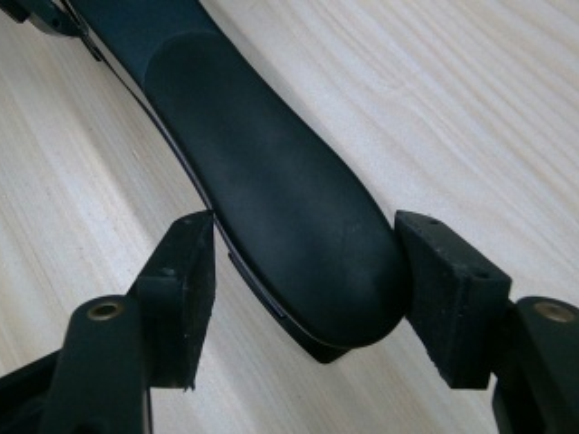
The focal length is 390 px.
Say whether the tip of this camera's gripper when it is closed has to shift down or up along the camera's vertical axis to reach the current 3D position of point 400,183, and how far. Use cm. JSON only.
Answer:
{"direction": "up", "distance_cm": 2.4}

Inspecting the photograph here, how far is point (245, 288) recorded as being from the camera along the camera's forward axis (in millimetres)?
174

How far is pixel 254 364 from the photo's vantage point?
6.54 inches

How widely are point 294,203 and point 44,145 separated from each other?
0.16m

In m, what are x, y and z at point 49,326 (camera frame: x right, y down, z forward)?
(-0.110, 0.050, 0.173)

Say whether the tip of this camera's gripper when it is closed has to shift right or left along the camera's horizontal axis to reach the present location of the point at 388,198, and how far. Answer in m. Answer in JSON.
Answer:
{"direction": "right", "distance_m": 0.042}

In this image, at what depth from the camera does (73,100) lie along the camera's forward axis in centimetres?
20.1

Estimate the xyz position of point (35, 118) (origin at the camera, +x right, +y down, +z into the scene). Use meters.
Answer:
(-0.135, -0.052, 0.200)

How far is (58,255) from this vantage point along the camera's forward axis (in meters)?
0.18

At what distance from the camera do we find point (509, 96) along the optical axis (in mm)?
192

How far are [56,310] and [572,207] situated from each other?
0.24m

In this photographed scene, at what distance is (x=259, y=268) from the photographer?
0.11m

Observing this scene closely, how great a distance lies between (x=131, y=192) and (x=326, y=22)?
13.3 cm

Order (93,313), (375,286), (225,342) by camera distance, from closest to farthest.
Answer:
(93,313) < (375,286) < (225,342)

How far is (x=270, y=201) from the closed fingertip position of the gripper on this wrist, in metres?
0.02

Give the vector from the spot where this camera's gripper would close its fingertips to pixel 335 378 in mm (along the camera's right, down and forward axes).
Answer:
(16, 59, 51)

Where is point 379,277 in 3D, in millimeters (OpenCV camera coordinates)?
(20, 14, 90)

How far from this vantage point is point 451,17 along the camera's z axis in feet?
0.67

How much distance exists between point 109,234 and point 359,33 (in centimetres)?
16.0

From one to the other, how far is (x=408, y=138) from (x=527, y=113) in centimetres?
5.7

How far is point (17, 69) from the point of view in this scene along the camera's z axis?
208 mm

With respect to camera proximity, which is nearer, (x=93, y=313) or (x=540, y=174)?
(x=93, y=313)

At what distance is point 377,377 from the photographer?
0.16 metres

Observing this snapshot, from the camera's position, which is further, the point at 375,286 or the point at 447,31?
the point at 447,31

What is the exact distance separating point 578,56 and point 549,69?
0.050ft

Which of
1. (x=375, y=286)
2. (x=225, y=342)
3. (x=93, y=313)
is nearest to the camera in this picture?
(x=93, y=313)
